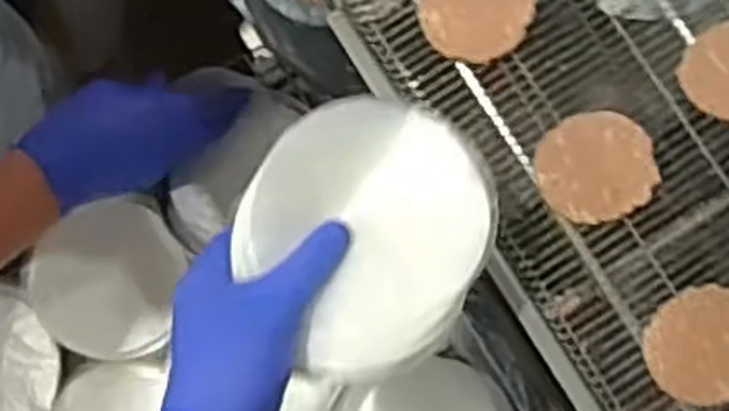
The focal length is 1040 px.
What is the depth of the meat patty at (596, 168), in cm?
62.5
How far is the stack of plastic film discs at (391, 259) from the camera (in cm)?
54.2
